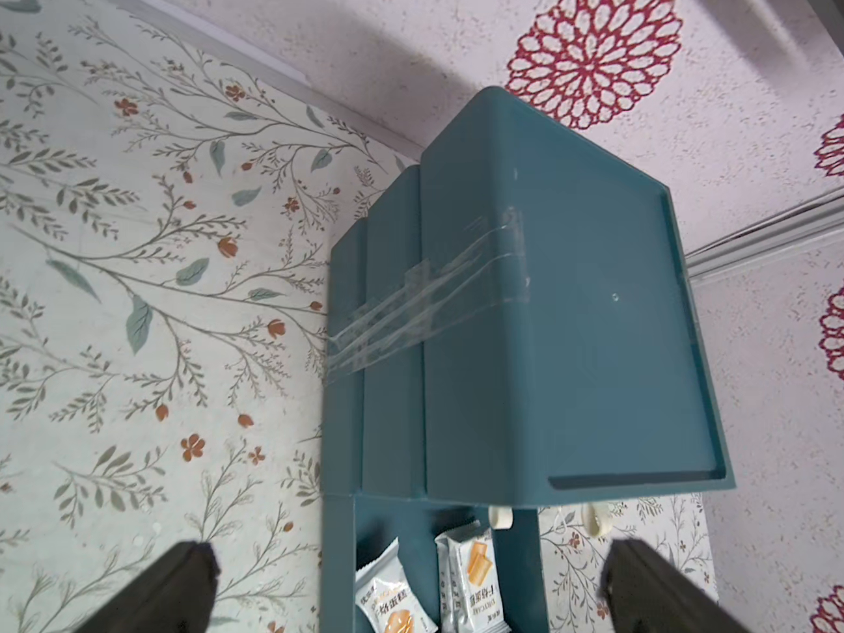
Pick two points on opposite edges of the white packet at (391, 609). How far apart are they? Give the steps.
Actual size ≈ 4.2 cm
Edges: (367, 617), (418, 601)
Apparent size = sqrt((418 - 367)^2 + (617 - 601)^2) = 53 px
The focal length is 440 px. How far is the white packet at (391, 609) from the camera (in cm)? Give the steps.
Depth = focal length * actual size / apparent size = 440 * 4.2 / 53 = 34.9 cm
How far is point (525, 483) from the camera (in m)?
0.179
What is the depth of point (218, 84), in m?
0.397
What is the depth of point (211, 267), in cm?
35.0
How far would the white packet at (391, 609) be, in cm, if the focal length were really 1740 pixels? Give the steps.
Depth = focal length * actual size / apparent size = 1740 * 4.2 / 53 = 137.9 cm
